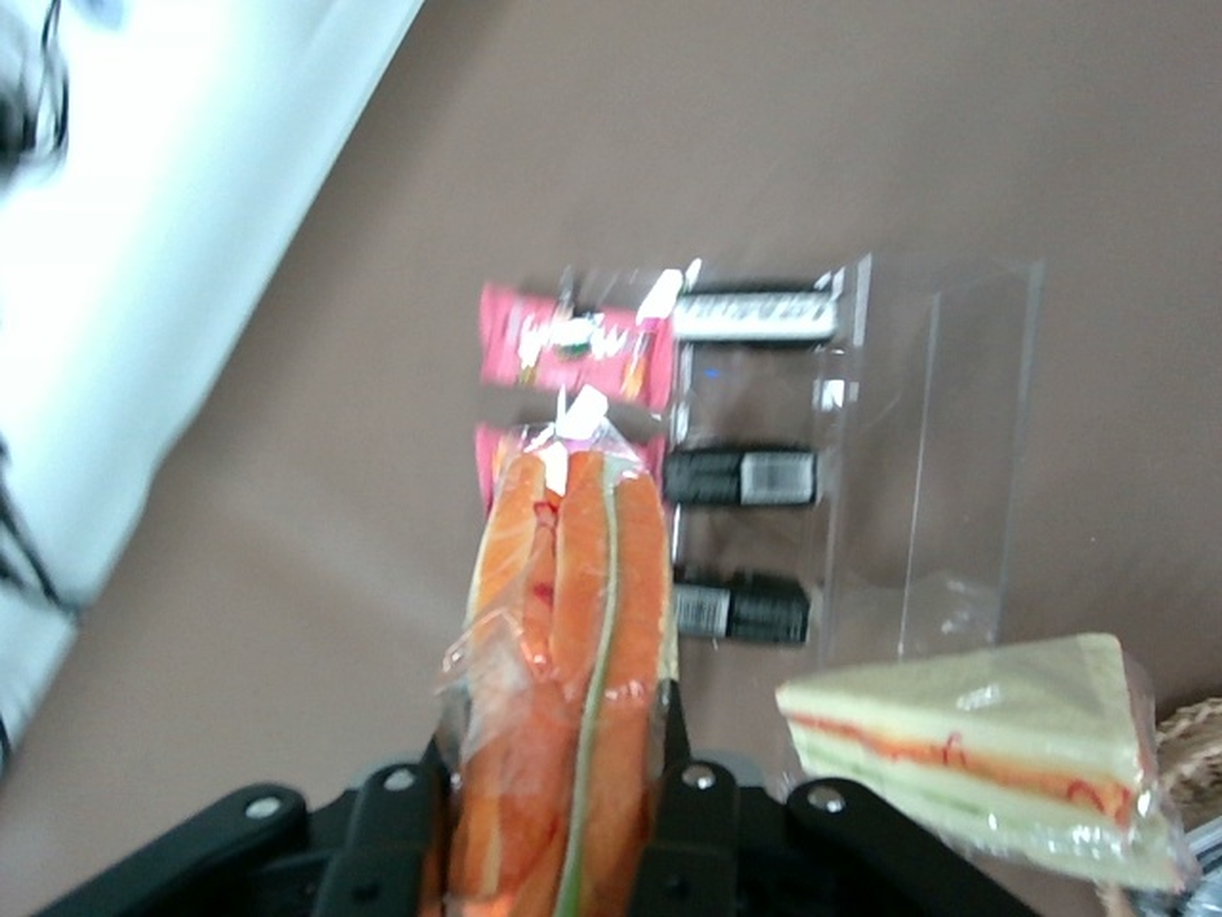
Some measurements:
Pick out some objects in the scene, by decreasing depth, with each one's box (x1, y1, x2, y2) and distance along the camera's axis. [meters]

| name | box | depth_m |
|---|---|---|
| clear plastic tray | [670, 256, 1043, 797] | 0.469 |
| pink snack package | [475, 424, 666, 514] | 0.454 |
| pink snack package | [479, 285, 674, 413] | 0.430 |
| black snack bar | [672, 571, 810, 646] | 0.357 |
| black snack bar | [663, 445, 817, 506] | 0.348 |
| black snack bar | [672, 271, 842, 348] | 0.338 |
| white triangle sandwich | [777, 634, 1186, 890] | 0.259 |

